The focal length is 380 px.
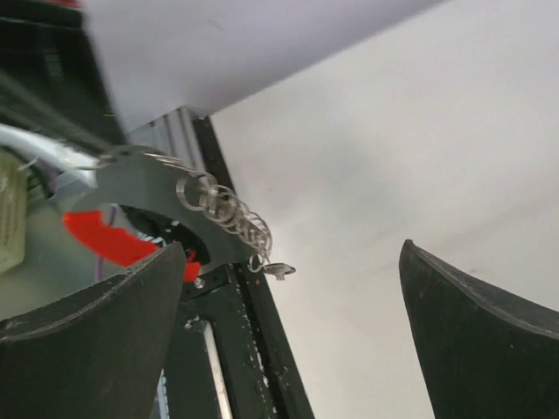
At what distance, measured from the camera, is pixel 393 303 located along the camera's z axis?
1.381 feet

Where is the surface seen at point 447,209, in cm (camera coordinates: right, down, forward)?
(20.8, 0.1, 46.1)

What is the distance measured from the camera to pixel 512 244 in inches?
16.31

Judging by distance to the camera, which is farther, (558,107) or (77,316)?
(558,107)

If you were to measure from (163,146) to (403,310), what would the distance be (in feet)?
1.666

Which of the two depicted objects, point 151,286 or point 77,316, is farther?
point 151,286

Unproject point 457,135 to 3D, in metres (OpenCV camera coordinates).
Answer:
(0.248, -0.104, 0.518)

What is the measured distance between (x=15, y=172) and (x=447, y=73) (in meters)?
0.795

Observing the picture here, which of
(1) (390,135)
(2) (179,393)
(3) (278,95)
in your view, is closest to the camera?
(2) (179,393)

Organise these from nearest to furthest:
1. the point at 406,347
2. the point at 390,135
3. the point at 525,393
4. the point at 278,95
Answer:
the point at 525,393, the point at 406,347, the point at 390,135, the point at 278,95

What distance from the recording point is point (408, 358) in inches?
15.18

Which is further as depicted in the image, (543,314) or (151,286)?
(151,286)

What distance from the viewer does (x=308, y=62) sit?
77.3cm

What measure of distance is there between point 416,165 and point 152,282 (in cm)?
46.3

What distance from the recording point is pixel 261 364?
42.8cm

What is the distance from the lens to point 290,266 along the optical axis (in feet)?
1.544

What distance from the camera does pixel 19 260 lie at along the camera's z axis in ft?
2.086

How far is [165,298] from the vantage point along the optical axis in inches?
4.98

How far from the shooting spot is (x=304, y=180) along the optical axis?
0.559 m

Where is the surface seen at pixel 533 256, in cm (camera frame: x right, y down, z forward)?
(27.7, 5.1, 40.0)

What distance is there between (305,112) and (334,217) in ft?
0.725

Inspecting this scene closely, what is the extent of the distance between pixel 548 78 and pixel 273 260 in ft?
1.533
